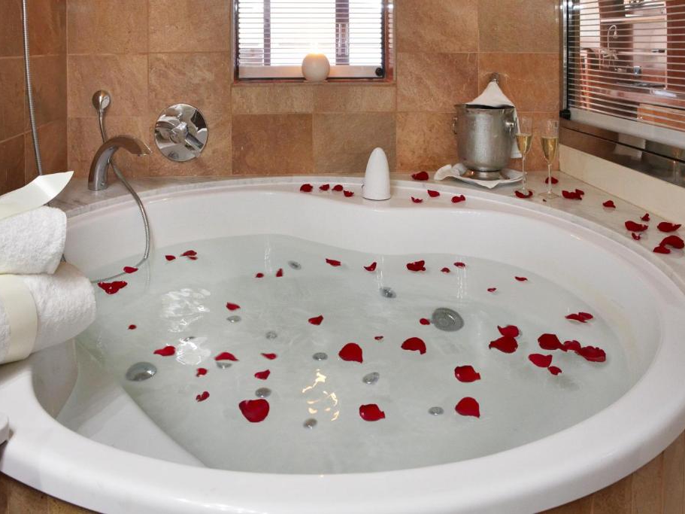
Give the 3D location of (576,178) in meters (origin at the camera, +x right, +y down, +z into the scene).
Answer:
(0.90, -0.30, 2.98)

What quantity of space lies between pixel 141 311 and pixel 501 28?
1893 millimetres

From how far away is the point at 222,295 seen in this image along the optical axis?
2044mm

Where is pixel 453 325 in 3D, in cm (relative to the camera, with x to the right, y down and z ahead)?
(26, 16, 184)

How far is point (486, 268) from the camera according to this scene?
226 centimetres

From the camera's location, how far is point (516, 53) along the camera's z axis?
3056mm

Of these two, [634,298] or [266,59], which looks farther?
[266,59]

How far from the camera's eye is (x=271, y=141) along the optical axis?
3.01m

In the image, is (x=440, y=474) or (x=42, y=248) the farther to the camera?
(x=42, y=248)

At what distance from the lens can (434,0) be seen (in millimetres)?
2990

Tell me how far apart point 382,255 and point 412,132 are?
813 mm

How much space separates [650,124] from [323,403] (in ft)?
5.07

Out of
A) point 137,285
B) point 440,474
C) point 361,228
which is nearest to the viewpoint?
point 440,474

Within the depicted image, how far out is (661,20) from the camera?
2287 millimetres

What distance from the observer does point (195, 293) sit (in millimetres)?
2056

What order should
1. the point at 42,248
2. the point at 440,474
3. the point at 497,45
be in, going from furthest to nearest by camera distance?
the point at 497,45
the point at 42,248
the point at 440,474

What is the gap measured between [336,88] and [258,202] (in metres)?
0.64

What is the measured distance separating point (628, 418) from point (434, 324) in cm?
84

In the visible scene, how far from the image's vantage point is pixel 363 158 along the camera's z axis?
3.08 meters

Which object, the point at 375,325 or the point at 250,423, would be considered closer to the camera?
the point at 250,423

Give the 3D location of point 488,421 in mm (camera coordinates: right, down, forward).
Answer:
(260, 293, 1381)

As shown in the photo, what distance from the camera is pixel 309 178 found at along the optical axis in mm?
2875

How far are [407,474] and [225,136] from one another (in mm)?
2286
